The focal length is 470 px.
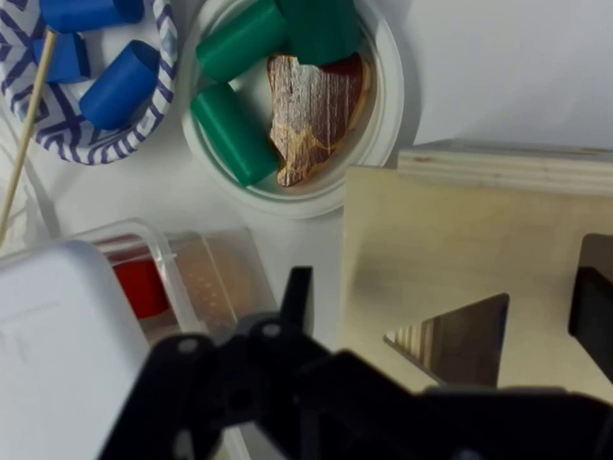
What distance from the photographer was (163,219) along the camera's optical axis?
0.366 meters

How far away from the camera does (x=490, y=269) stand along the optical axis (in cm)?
15.1

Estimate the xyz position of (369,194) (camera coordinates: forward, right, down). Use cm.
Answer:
(16.0, 2.2, -1.2)

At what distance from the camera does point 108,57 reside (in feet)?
1.159

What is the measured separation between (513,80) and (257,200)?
0.567 feet

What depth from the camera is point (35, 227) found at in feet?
1.316

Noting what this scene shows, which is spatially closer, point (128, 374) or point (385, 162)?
point (128, 374)

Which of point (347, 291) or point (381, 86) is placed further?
point (381, 86)

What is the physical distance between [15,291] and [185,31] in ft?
0.620

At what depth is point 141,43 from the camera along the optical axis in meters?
0.323

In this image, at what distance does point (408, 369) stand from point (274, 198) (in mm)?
170

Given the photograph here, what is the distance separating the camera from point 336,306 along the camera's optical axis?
1.070 feet

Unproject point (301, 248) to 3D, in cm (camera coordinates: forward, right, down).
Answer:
(32.7, -0.3, 1.3)

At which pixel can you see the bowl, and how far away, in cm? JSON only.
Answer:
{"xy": [165, 79], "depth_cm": 29.9}

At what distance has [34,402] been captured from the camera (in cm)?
26.7

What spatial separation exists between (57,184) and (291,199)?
213mm

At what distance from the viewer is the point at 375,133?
0.276 metres

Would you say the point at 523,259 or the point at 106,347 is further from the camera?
the point at 106,347
